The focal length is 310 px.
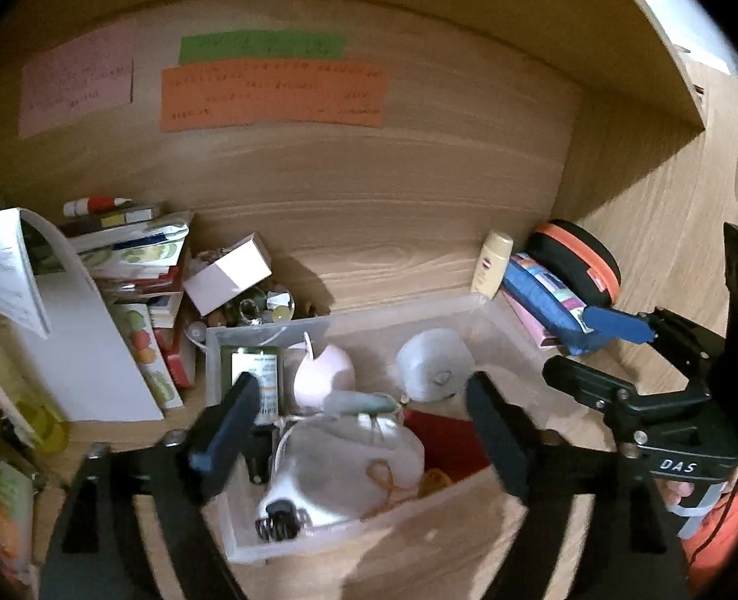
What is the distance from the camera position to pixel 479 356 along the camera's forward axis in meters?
0.327

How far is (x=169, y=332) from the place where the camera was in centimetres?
20.0

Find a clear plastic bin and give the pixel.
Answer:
(505, 321)

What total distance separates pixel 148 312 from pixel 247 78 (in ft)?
0.680

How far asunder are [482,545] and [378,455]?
130 mm

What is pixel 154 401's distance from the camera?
0.199 meters

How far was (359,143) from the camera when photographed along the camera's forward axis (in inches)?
10.71

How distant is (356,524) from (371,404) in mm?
82

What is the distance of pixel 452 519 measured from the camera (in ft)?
0.587

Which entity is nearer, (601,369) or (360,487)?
(360,487)

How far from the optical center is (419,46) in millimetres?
223

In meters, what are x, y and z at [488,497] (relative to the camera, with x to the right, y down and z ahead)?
(0.096, 0.158, 0.194)

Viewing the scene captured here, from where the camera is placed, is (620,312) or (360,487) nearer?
(360,487)

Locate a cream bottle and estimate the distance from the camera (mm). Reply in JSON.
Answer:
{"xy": [491, 264], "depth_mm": 374}

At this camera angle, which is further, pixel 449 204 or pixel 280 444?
pixel 449 204

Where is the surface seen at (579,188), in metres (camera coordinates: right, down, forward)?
(0.317, -0.165, 0.358)

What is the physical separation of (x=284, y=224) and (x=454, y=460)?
25.8 cm

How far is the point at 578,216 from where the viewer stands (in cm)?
37.2

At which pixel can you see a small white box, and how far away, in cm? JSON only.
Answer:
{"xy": [227, 274], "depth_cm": 22.5}

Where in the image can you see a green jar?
[252,366]

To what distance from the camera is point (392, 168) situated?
30.0 cm

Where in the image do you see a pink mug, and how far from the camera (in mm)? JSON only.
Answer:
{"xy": [327, 373], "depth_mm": 199}

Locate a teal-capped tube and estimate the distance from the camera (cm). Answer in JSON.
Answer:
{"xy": [364, 402], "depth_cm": 18.7}
